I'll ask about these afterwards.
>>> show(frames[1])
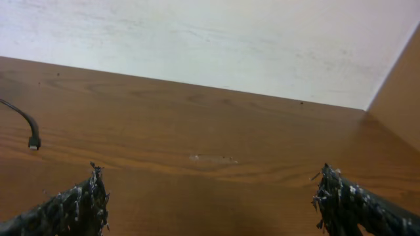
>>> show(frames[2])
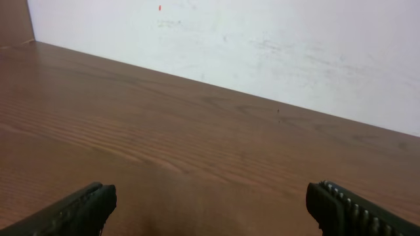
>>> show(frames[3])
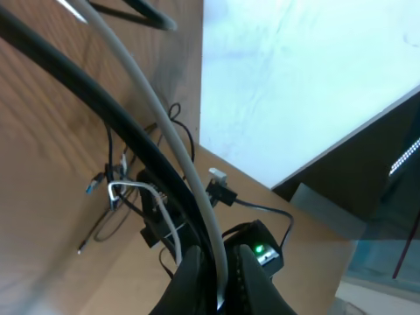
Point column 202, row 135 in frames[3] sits 110.7 cm from the camera.
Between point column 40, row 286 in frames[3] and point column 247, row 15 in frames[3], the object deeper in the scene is point column 40, row 286 in frames[3].
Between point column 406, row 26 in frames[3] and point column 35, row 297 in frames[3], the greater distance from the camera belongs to point column 35, row 297 in frames[3].
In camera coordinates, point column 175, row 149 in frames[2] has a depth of 35.5 cm.
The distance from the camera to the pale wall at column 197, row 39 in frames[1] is 54.5 cm.
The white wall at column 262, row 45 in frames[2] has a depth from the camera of 55.0 cm.
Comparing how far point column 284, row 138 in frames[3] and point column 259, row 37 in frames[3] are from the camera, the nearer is point column 259, row 37 in frames[3].
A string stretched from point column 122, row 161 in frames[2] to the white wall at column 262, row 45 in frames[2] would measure 43.5 cm.
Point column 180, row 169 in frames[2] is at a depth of 31.9 cm.
